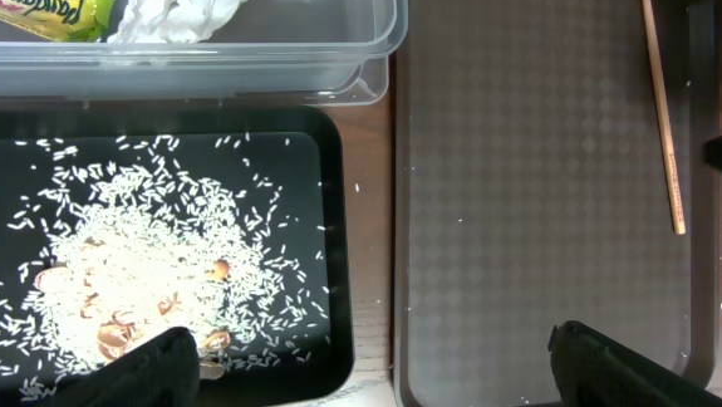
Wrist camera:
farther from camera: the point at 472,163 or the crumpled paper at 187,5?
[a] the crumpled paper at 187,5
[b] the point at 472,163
[b] the point at 472,163

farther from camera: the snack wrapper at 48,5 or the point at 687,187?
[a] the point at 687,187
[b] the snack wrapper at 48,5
[a] the point at 687,187

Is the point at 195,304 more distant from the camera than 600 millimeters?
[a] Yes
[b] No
[b] No

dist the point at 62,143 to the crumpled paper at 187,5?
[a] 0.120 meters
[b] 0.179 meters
[a] 0.120 meters

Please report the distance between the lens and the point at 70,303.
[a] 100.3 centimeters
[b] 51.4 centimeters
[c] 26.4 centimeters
[c] 26.4 centimeters

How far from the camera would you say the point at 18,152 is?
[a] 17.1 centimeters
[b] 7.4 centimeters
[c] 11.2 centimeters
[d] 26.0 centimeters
[d] 26.0 centimeters

